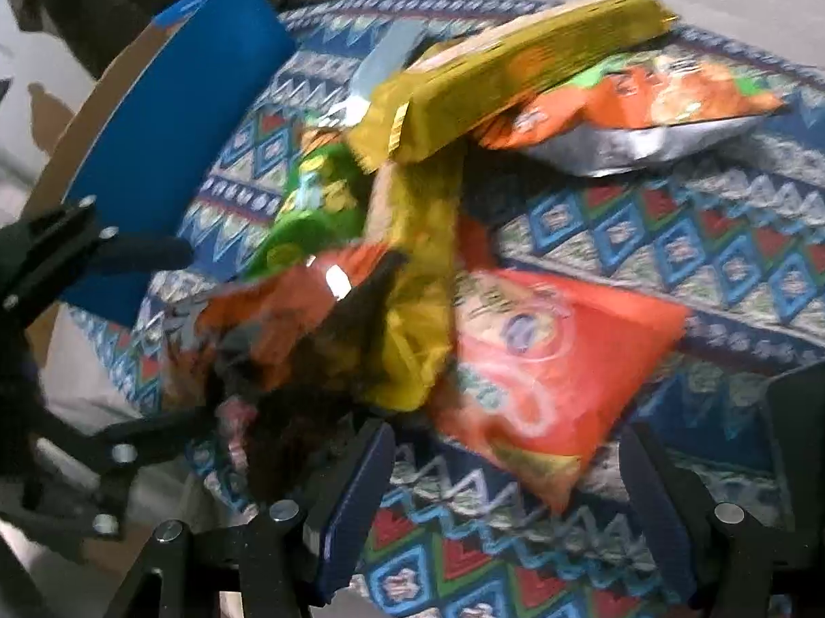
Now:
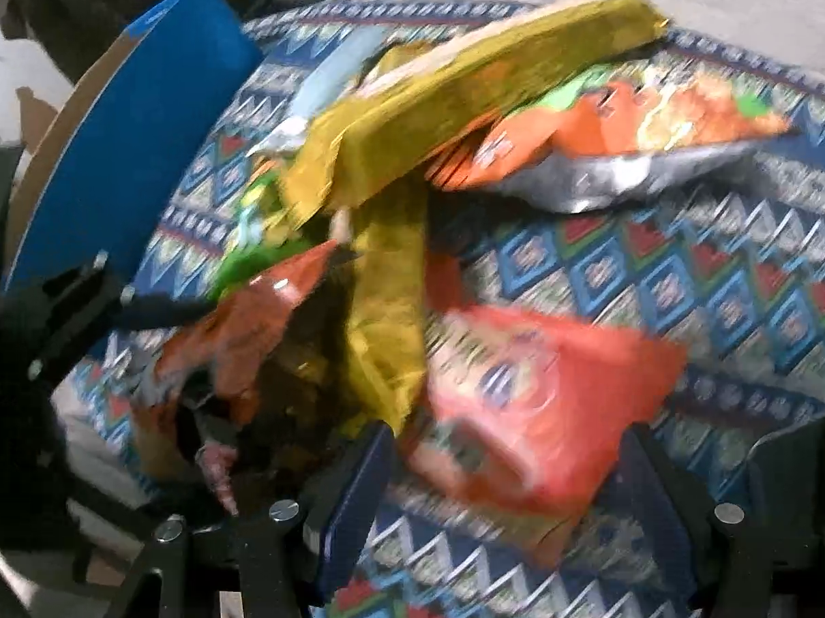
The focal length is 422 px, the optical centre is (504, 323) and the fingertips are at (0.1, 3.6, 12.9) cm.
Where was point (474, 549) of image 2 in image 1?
[508, 482]
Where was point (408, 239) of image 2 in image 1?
[443, 202]
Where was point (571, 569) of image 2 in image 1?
[599, 500]
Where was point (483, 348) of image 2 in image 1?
[506, 301]
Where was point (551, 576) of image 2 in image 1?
[582, 506]
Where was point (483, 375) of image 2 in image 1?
[506, 324]
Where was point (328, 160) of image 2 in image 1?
[396, 120]
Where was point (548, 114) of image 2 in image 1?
[576, 91]
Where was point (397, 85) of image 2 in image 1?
[451, 62]
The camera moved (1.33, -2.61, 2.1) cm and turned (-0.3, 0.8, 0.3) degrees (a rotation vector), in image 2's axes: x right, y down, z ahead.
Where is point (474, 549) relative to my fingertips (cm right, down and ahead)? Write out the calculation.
Same point in image 1: (508, 482)
Lens distortion: too large to triangulate
Estimated depth ≈ 16.4 cm
Right of the camera ≈ -1.3 cm
Down from the camera ≈ 9.8 cm
Offset = (right, down, depth) − fingertips = (-1.3, 9.8, 16.4) − (0.1, 3.6, 12.9) = (-1.4, 6.2, 3.5) cm
Between the fingers? no
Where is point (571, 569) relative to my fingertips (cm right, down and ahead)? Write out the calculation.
Same point in image 1: (599, 500)
Lens distortion: too large to triangulate
Estimated depth ≈ 15.8 cm
Right of the camera ≈ 2.9 cm
Down from the camera ≈ 10.6 cm
Offset = (right, down, depth) − fingertips = (2.9, 10.6, 15.8) − (0.1, 3.6, 12.9) = (2.8, 7.0, 2.9) cm
Between the fingers? no
